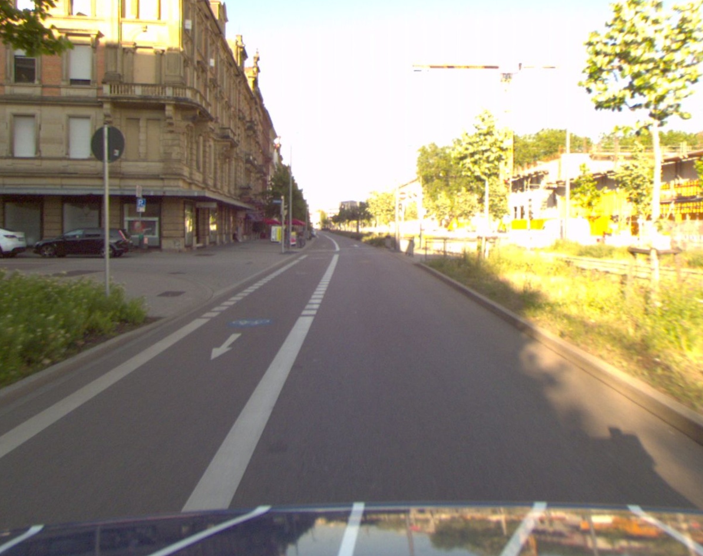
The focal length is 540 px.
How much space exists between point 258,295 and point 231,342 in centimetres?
532

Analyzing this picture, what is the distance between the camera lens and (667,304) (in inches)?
280

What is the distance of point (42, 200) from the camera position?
1138 inches

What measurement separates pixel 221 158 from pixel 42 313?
38.0 meters

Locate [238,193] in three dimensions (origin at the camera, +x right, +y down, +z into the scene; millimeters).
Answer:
(-11076, -8336, 51840)

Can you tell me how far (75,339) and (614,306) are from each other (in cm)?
765

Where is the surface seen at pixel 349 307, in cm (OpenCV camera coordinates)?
(-5, 57, 1099)

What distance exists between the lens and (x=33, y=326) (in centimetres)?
691

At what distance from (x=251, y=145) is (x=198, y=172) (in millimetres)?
29179

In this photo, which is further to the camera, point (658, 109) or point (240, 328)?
point (240, 328)

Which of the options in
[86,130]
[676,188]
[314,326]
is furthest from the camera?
[676,188]

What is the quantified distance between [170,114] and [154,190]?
428 centimetres

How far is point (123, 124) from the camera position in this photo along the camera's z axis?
2910 centimetres

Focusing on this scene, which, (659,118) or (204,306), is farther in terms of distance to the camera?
(204,306)

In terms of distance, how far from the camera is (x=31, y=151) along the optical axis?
95.1 ft

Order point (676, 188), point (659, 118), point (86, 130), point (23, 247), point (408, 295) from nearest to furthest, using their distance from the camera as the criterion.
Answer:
point (659, 118), point (408, 295), point (23, 247), point (86, 130), point (676, 188)

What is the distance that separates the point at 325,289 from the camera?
1397 centimetres

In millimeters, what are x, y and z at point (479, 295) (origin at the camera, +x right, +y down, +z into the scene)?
(2813, 345, 11832)

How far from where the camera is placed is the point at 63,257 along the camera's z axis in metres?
26.9

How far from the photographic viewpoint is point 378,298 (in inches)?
477

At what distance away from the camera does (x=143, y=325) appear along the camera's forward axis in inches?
345

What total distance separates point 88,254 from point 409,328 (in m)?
21.6

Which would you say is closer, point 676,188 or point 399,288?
point 399,288
